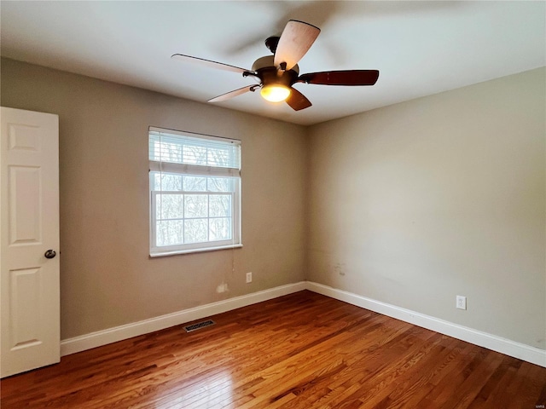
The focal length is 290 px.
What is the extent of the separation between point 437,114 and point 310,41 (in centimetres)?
209

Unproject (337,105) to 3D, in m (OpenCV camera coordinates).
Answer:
(0.75, -1.16, 3.35)

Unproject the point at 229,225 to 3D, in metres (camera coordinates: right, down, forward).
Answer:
(-0.54, 0.26, 3.61)

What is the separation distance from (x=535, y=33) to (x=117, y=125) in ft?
11.0

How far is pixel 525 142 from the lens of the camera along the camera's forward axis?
2449 millimetres

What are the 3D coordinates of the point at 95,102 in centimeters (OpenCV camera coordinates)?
(-163, -94, 265)

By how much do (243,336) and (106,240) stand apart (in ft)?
5.30

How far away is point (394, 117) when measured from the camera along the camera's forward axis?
3.31 meters

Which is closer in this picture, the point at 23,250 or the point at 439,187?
the point at 23,250

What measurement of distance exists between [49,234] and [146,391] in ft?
4.76

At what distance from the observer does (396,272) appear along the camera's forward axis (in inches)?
131

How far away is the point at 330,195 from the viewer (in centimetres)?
406

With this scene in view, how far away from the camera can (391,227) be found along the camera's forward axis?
337 cm

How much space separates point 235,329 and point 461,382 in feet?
6.57

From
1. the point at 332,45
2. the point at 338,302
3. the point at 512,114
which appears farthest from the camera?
the point at 338,302

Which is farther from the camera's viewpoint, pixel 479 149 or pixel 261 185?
pixel 261 185

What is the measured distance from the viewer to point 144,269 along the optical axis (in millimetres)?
2932

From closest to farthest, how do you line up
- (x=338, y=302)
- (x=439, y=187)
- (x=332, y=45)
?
(x=332, y=45), (x=439, y=187), (x=338, y=302)

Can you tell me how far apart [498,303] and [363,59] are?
97.2 inches

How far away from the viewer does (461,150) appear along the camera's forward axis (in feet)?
9.21

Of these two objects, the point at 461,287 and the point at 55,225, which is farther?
the point at 461,287

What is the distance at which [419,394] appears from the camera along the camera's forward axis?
79.3 inches

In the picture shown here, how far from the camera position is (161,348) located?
2613 millimetres
